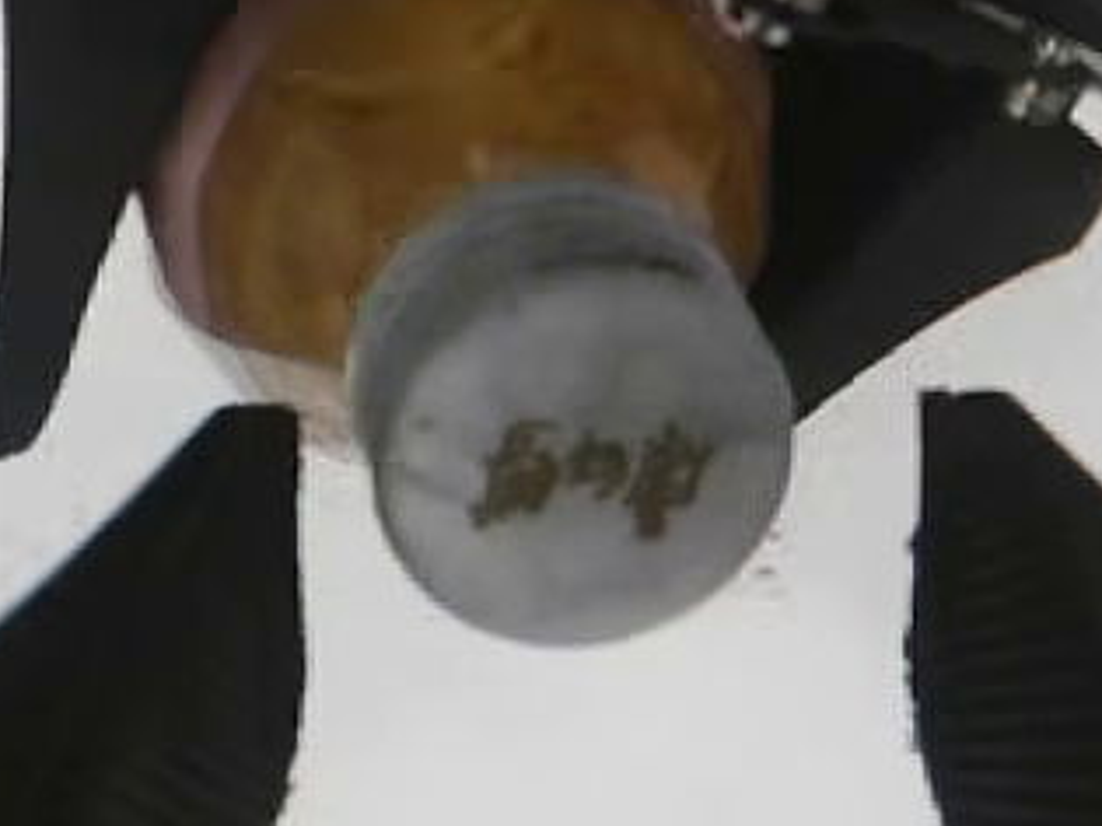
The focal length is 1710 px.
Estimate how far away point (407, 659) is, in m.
0.368
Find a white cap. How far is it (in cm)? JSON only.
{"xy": [571, 397], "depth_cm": 11.2}
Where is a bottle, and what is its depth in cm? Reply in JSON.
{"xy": [484, 327], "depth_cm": 11.0}
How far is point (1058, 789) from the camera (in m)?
0.090
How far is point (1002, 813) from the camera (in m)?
0.101
